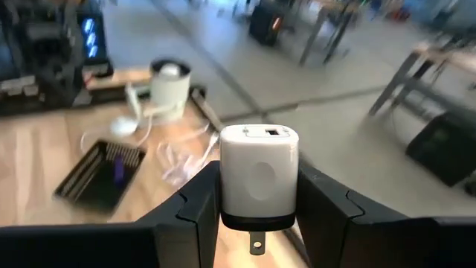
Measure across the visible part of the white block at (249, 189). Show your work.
Physical size: about 2.7 cm
Endpoints: (221, 189), (297, 189)
Size in pixels = 297 - 221 = 76 px
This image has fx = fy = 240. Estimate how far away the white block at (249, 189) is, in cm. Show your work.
Distance = focal length * physical size / size in pixels = 240 * 2.7 / 76 = 8.5 cm
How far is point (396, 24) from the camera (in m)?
5.096
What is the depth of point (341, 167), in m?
2.044
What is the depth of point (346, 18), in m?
3.376
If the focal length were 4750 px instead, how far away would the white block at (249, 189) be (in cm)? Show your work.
Distance = focal length * physical size / size in pixels = 4750 * 2.7 / 76 = 168.8 cm
